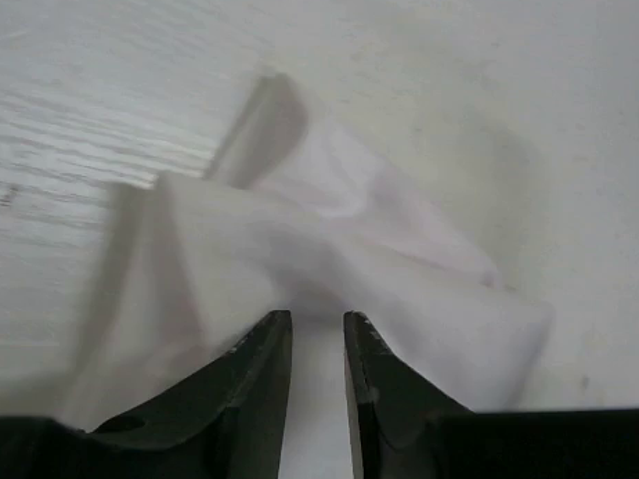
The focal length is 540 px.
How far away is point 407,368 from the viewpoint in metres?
0.10

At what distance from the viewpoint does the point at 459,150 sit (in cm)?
23.5

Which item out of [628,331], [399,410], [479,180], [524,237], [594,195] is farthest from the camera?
[628,331]

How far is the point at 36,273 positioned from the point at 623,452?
121mm

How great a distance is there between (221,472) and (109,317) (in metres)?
0.07

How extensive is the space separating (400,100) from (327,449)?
0.424ft

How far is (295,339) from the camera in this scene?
16.0 cm

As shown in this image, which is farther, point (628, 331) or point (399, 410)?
point (628, 331)

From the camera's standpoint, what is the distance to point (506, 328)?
21.4 cm

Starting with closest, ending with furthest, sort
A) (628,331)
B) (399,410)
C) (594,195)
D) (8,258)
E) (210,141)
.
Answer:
(399,410), (8,258), (210,141), (594,195), (628,331)

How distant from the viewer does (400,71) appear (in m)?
0.21

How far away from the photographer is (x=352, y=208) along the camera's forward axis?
0.18m

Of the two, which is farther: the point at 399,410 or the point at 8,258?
the point at 8,258

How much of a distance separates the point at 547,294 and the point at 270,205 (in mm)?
206

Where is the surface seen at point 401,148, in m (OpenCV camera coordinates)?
(0.032, -0.035, 0.208)

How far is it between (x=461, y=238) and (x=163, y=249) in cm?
12.6

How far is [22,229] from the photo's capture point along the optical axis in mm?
119

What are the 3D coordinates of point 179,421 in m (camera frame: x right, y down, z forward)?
(-0.020, 0.026, 0.075)

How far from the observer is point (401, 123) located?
0.682 ft

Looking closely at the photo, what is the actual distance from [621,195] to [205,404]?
38.0 cm

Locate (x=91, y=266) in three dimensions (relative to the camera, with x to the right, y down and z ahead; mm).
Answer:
(-54, 6, 128)

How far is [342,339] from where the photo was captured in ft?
0.56

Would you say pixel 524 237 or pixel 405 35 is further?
pixel 524 237
